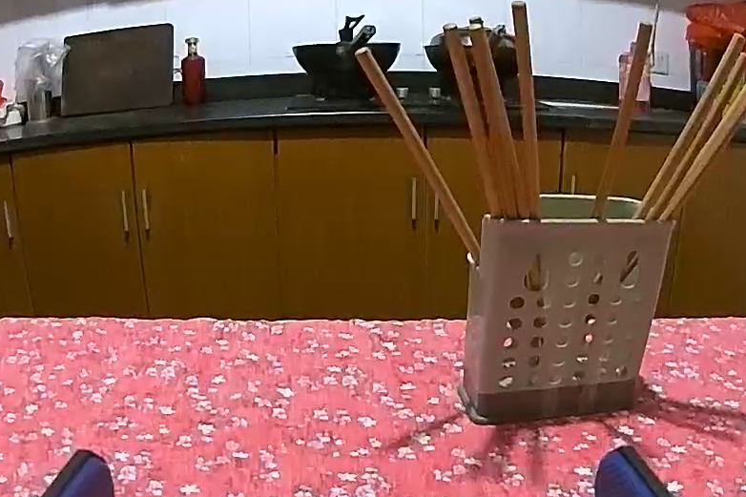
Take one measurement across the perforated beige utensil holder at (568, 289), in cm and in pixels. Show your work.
True size ≈ 16.0 cm
Edge pixels: (557, 418), (577, 196)
Size in pixels = sqrt((577 - 557)^2 + (418 - 196)^2) = 223 px
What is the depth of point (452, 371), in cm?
46.5
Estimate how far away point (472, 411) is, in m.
0.40
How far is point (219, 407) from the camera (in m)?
0.42
